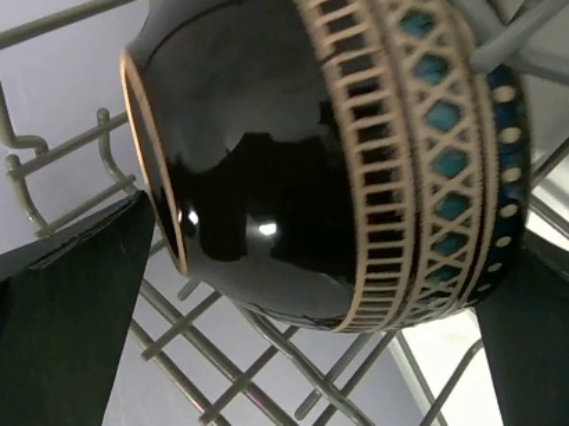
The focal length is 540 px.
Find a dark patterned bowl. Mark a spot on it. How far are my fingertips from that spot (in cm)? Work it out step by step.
Where the fingertips would meet: pixel (307, 211), depth ≈ 14.9 cm
Dark patterned bowl: pixel (335, 172), depth ≈ 8.9 cm
Forward = object depth - fingertip depth = 8.9 - 14.9 = -6.0 cm
Right of the fingertips ≈ 0.7 cm
Down from the fingertips ≈ -1.4 cm
Straight-line distance = √(forward² + right² + down²) = √((-6.0)² + 0.7² + (-1.4)²) = 6.2 cm
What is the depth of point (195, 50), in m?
0.10
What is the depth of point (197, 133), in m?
0.10
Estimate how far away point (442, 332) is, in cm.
23.9
